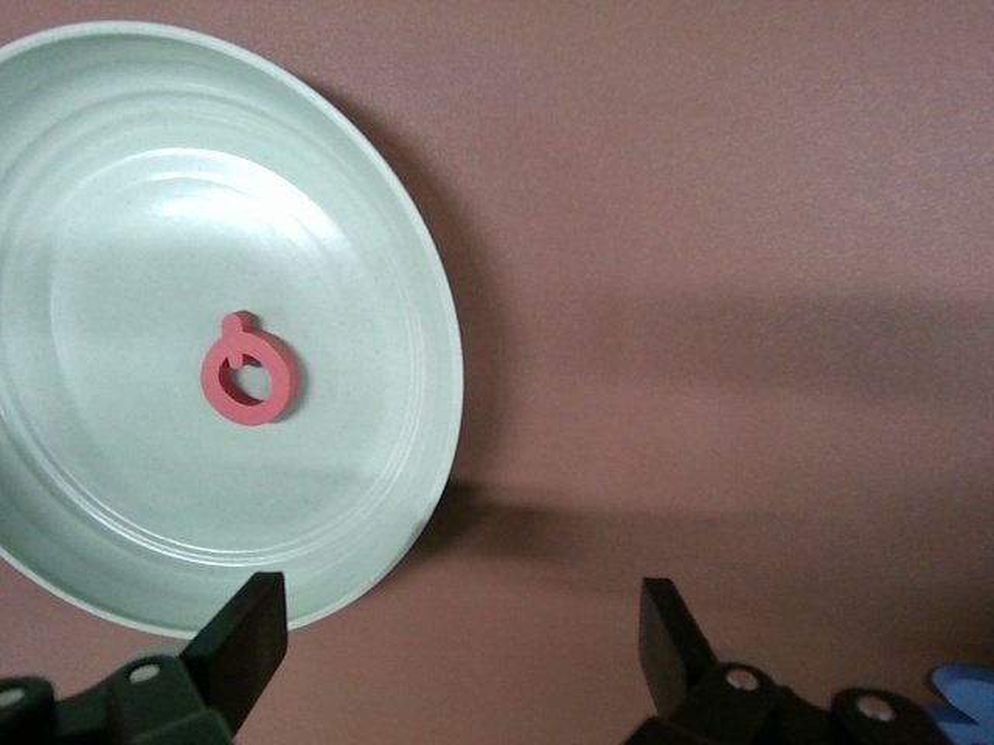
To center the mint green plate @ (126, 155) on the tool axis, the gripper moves 11 cm left and 13 cm up.
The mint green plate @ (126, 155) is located 18 cm from the end effector's fingertips.
